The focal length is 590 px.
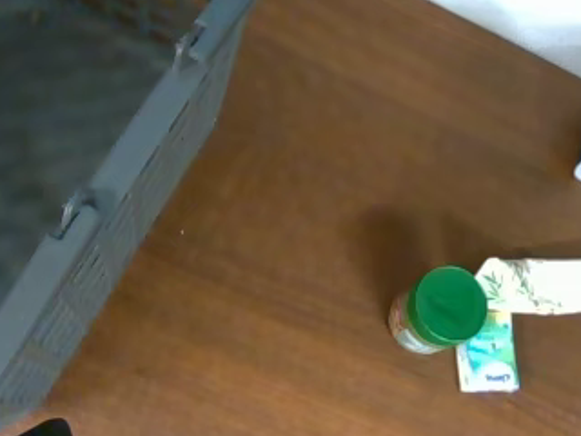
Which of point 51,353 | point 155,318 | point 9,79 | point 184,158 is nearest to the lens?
point 51,353

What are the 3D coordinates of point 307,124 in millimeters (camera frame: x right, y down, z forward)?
(20, -97, 622)

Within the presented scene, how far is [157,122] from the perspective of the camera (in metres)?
0.30

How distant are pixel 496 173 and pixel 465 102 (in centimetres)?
9.1

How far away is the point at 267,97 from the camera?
627 millimetres

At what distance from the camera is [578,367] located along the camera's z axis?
565 millimetres

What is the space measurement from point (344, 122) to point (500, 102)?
0.19 meters

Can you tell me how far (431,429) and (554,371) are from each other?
14.6 cm

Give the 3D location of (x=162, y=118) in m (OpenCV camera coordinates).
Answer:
(-0.061, -0.048, 0.302)

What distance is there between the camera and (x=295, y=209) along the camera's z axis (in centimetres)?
58.8

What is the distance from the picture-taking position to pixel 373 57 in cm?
66.2

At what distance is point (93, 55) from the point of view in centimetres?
60.3

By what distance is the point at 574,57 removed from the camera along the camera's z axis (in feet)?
2.23

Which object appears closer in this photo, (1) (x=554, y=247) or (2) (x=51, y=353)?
(2) (x=51, y=353)

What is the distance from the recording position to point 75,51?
602 millimetres

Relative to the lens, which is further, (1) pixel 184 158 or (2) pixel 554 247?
(2) pixel 554 247

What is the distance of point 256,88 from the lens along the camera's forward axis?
62.9 centimetres

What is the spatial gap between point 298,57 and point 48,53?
0.794 ft

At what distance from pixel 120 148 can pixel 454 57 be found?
1.627ft

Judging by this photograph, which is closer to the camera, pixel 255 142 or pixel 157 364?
pixel 157 364

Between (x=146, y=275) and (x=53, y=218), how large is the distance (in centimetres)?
9.0

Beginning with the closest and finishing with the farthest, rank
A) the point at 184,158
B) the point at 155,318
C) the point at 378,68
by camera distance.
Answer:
the point at 184,158 → the point at 155,318 → the point at 378,68

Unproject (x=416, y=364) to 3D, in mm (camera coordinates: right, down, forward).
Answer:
(121, 140, 548)
